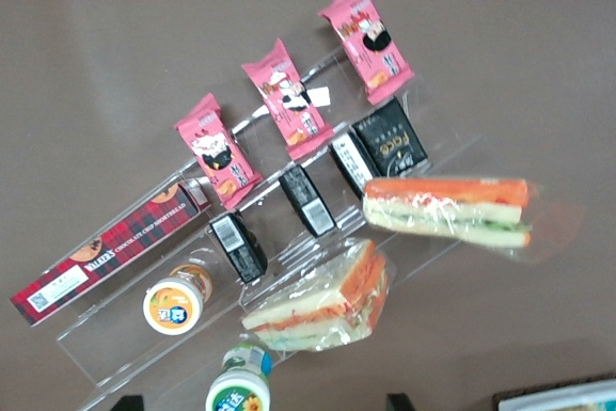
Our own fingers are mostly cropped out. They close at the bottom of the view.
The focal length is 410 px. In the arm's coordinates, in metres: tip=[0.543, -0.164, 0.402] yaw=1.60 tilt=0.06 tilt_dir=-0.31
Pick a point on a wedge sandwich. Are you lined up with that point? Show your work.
Wedge sandwich: pixel (317, 298)
Where the gripper would land: (294, 242)
Error right in the image ~ 0.023 m
Error up in the image ~ -0.011 m
Image right, in the arm's axes = (cos(yaw), sin(yaw)) = (cos(1.60), sin(1.60)) = (-0.029, 1.000)
Image up, in the arm's axes = (-sin(yaw), cos(yaw)) = (-1.000, -0.029)
Move = error right * image right + error up * image up = 0.023 * (-0.029, 1.000) + (-0.011) * (-1.000, -0.029) = (0.010, 0.023) m
Goal = tip + move = (0.543, -0.164) + (0.010, 0.023) = (0.553, -0.141) m
Length of the move = sqrt(0.010**2 + 0.023**2) = 0.025 m
Lined up (within 0.02 m)? 0.025 >= 0.02, so no
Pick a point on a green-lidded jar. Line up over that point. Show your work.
Green-lidded jar: pixel (238, 397)
Where the gripper would land: (294, 242)
Error right in the image ~ -0.045 m
Error up in the image ~ -0.101 m
Image right, in the arm's axes = (cos(yaw), sin(yaw)) = (cos(1.60), sin(1.60)) = (-0.029, 1.000)
Image up, in the arm's axes = (-sin(yaw), cos(yaw)) = (-1.000, -0.029)
Move = error right * image right + error up * image up = -0.045 * (-0.029, 1.000) + (-0.101) * (-1.000, -0.029) = (0.102, -0.042) m
Goal = tip + move = (0.543, -0.164) + (0.102, -0.042) = (0.645, -0.206) m
Length of the move = sqrt(0.102**2 + (-0.042)**2) = 0.110 m
Already lined up (within 0.02 m)? 0.110 >= 0.02, so no
